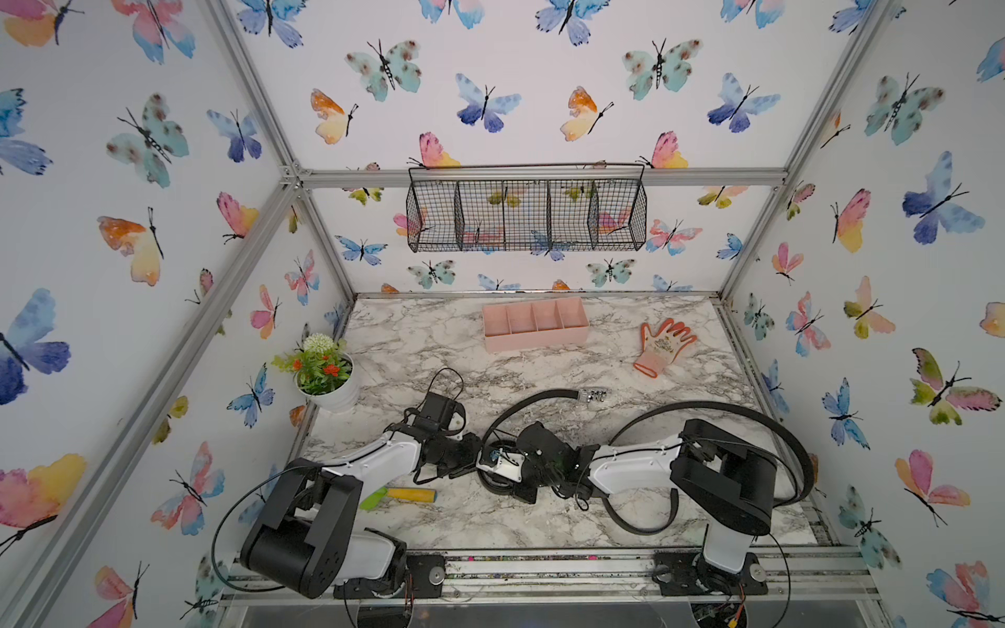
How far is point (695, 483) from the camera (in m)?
0.47
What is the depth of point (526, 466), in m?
0.77
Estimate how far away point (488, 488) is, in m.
0.84
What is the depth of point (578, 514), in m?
0.83
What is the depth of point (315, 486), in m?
0.48
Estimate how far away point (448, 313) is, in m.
1.19
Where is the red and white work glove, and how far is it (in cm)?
(659, 349), 108.9 cm
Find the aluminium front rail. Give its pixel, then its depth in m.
(465, 569), 0.765 m
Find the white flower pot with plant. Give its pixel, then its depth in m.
(322, 366), 0.870 m
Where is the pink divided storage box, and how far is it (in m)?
(540, 322), 1.165 m
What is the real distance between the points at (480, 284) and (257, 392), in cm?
66.5
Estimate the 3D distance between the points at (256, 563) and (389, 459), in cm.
18.1
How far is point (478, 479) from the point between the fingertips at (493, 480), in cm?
3.8
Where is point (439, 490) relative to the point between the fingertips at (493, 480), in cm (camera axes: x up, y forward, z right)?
-2.7, 1.0, -11.8
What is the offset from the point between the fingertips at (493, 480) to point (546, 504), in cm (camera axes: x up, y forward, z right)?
-5.0, -0.7, 11.2
